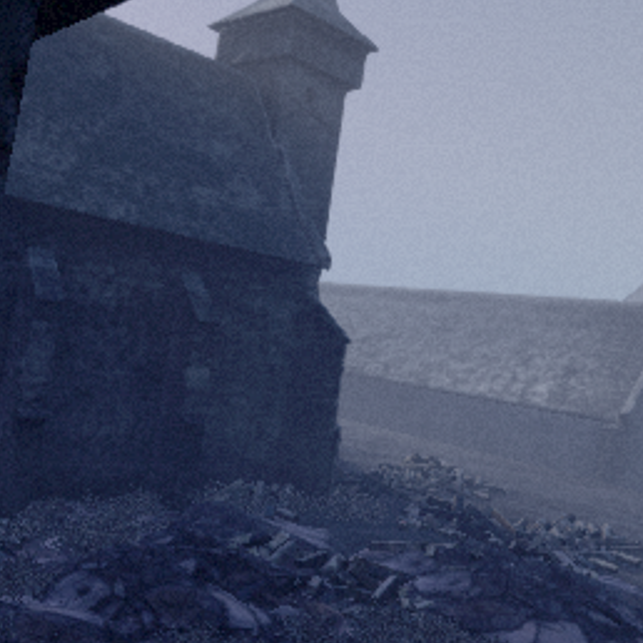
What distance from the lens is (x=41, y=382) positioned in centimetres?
1736

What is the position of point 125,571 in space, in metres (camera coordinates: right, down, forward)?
(-3.31, 4.05, 13.70)

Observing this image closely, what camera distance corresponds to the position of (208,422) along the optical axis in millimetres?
21991

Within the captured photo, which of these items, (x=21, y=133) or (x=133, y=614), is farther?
(x=21, y=133)

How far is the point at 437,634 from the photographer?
1372 cm

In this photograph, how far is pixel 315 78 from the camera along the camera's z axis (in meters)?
26.8

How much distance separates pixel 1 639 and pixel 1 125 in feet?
26.5

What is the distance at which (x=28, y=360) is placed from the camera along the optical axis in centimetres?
1713

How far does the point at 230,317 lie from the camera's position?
22.2m

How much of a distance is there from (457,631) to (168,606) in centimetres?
461

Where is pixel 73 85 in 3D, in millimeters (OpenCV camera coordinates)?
(-6661, -6360, 20305)

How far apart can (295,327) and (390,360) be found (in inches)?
1069

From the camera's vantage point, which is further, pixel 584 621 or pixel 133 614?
pixel 584 621

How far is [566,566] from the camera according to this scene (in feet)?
61.4

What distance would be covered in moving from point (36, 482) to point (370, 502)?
9.48m

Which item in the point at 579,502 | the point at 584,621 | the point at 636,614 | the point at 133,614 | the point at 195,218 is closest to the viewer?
the point at 133,614

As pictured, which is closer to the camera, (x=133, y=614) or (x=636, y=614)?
(x=133, y=614)

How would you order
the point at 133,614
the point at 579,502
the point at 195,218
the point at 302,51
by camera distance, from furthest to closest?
the point at 579,502 > the point at 302,51 > the point at 195,218 > the point at 133,614

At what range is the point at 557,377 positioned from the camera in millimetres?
43127

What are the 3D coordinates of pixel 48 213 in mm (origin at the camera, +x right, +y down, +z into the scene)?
(-6427, -2621, 18123)

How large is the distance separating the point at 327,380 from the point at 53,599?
1210 centimetres

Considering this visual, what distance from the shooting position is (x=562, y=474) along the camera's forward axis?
39578 mm

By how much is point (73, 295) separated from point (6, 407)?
3.01 m
